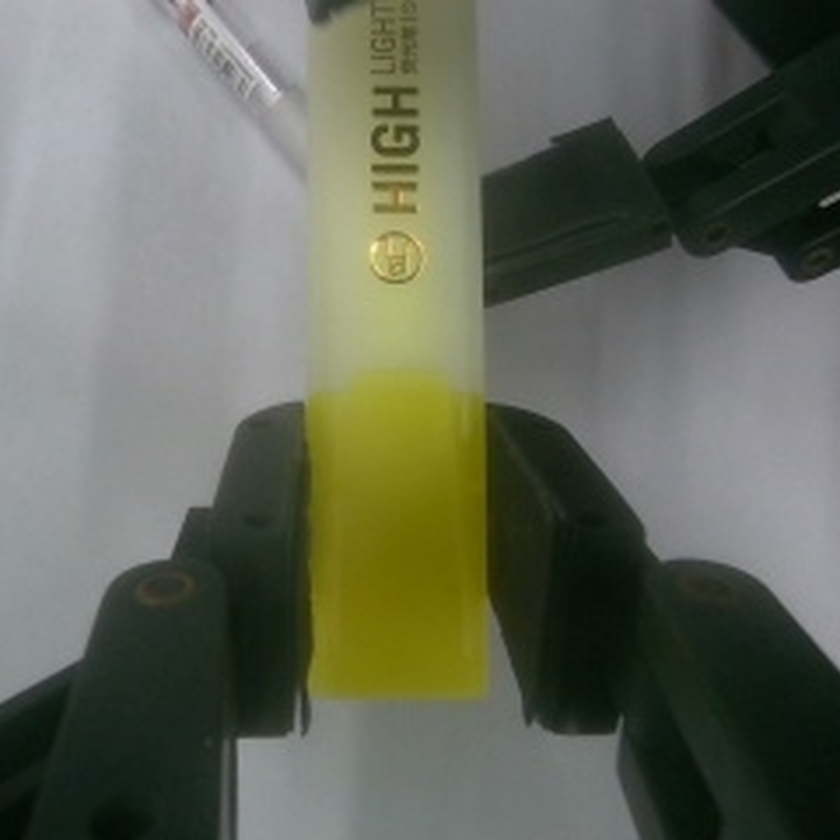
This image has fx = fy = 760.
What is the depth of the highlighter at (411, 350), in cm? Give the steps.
Actual span ~ 1.9 cm
Edges: (309, 350), (481, 350)
Apparent span = 481 - 309 = 172 px
Depth = focal length * actual span / apparent span = 760 * 1.9 / 172 = 8.4 cm
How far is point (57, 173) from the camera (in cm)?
16.3
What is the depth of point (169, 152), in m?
0.167
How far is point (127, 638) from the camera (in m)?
0.062
